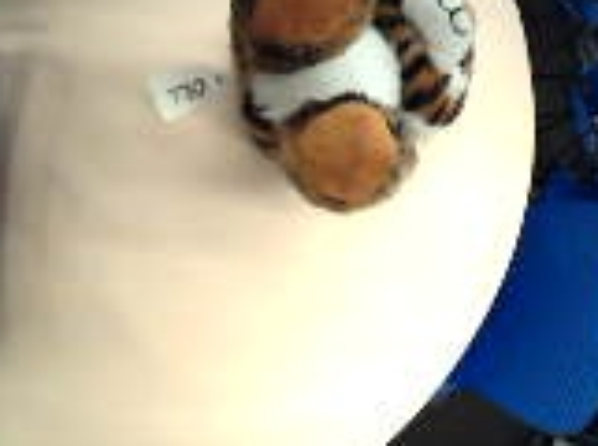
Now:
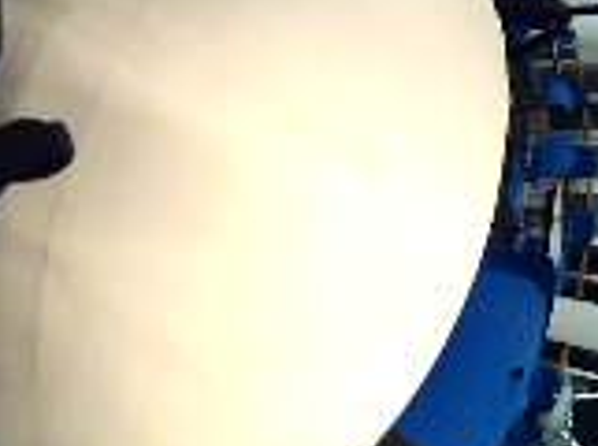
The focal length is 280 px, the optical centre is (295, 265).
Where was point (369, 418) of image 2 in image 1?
[414, 353]
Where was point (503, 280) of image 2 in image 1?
[579, 211]
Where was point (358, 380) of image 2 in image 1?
[382, 300]
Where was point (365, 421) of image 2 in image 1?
[410, 357]
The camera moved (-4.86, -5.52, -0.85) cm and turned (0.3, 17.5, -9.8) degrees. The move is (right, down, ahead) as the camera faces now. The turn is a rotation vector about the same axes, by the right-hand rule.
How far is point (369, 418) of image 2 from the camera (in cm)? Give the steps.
Same point in image 1: (414, 353)
Lens distortion: too large to triangulate
Depth by eye ~ 21.5 cm
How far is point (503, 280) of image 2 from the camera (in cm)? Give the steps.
Same point in image 1: (579, 211)
Lens distortion: too large to triangulate
Depth by eye ~ 57.3 cm
